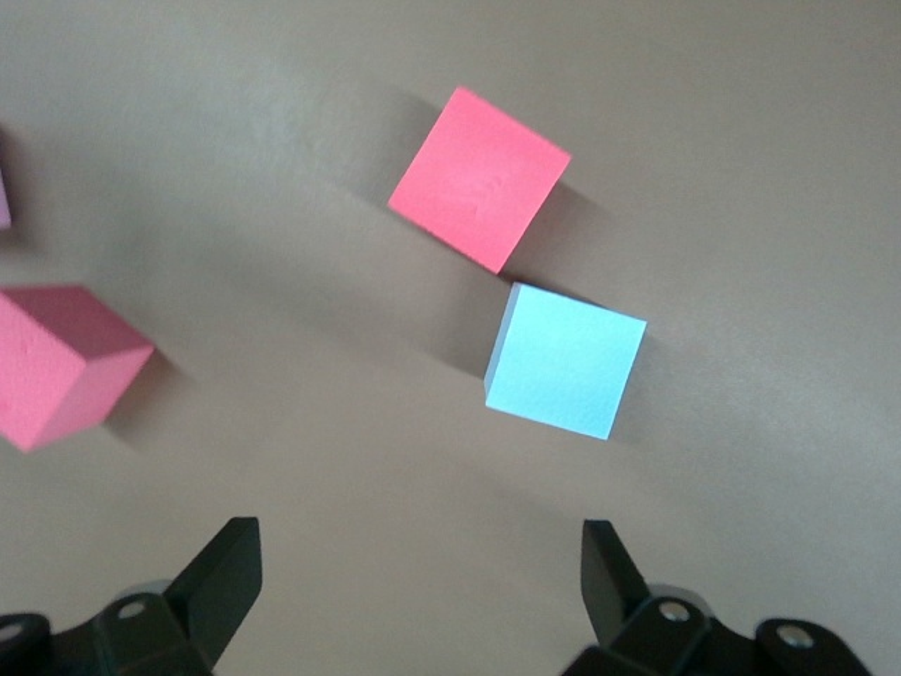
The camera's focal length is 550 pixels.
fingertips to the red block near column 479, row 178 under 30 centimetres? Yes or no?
Yes
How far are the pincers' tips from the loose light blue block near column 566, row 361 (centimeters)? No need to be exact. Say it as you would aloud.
Twelve centimetres
